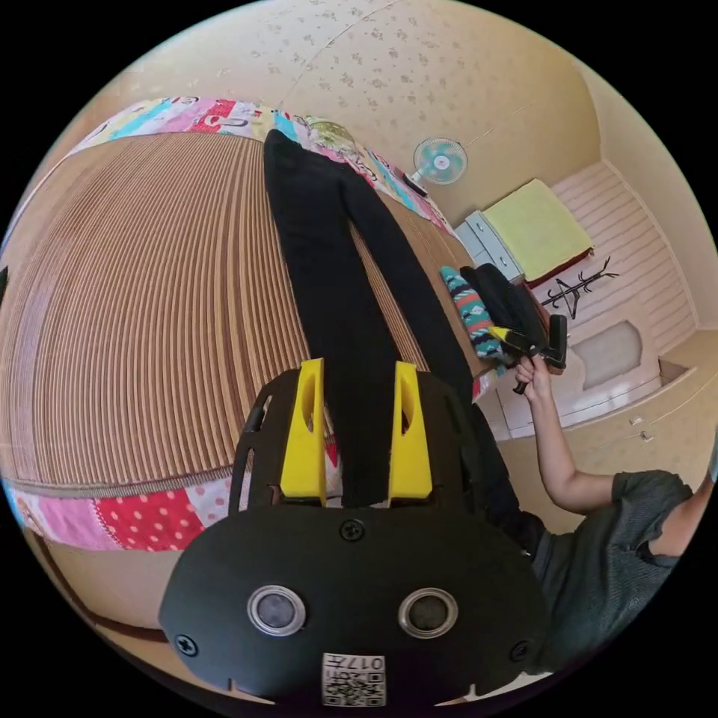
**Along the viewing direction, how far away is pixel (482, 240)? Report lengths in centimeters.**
194.0cm

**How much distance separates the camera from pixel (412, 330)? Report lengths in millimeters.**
449mm

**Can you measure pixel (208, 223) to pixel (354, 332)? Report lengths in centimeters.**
30.8cm

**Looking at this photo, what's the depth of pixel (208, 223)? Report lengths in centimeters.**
23.7cm

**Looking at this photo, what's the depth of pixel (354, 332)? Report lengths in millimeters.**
327mm

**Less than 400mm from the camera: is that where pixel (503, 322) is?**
no

